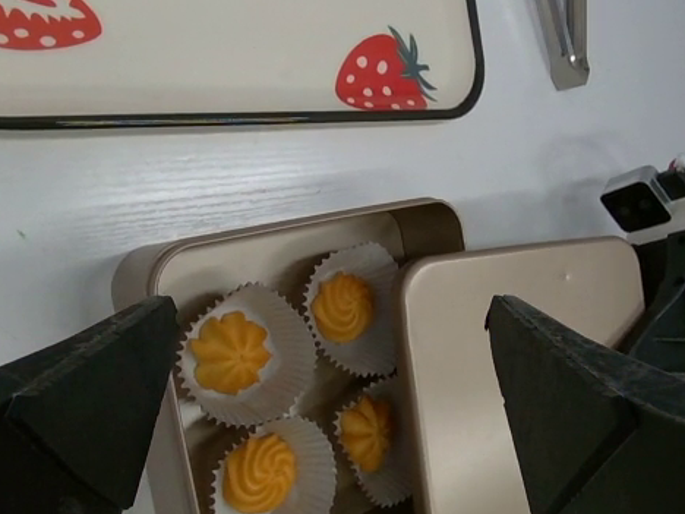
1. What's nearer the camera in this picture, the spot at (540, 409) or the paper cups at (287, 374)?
The spot at (540, 409).
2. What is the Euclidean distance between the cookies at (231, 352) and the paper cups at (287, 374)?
0.034 m.
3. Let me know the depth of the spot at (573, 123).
0.499 m.
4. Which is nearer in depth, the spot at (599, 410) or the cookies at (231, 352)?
The spot at (599, 410).
